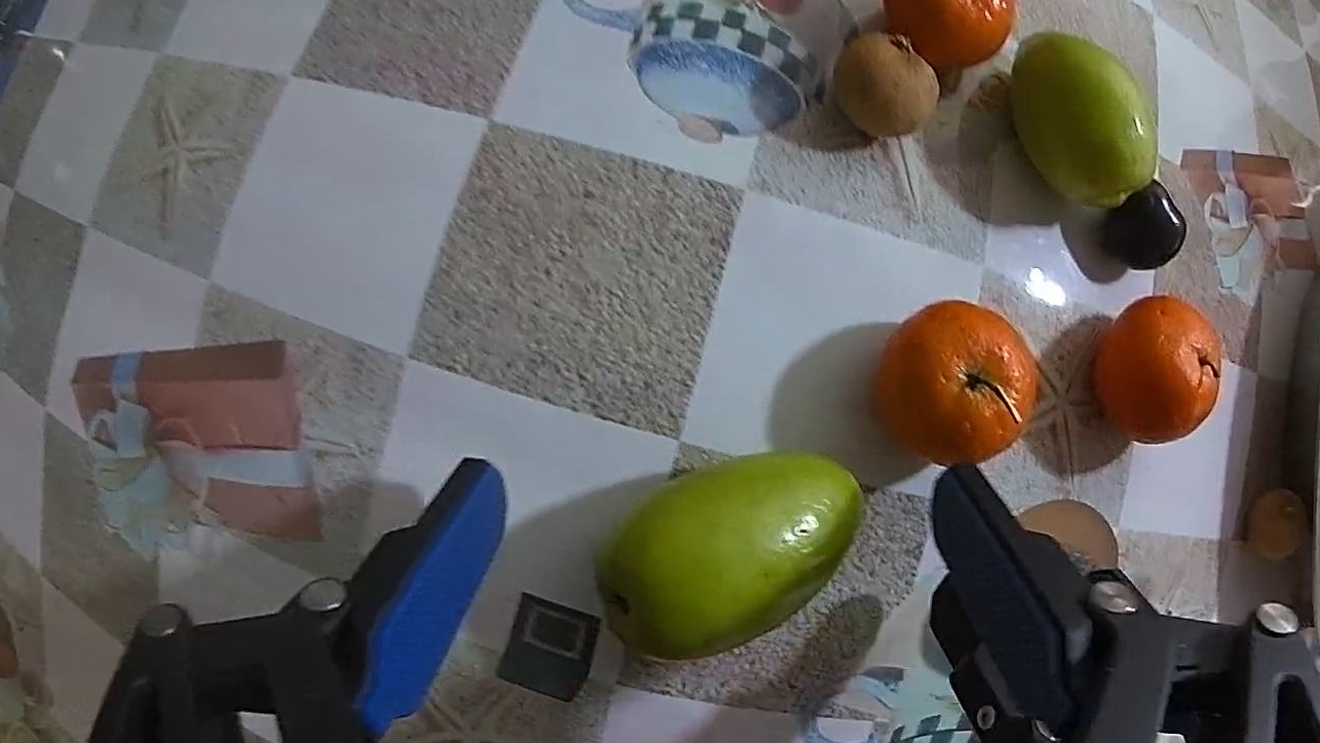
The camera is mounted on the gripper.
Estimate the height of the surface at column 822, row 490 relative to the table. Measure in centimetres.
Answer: 2.5
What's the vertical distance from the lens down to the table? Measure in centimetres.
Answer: 14.0
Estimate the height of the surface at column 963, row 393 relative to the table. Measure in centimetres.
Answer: 2.7
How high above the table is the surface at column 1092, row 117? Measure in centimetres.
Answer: 3.1
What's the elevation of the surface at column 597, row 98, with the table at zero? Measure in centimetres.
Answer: 0.0
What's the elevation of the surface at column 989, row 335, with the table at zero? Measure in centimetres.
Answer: 2.7
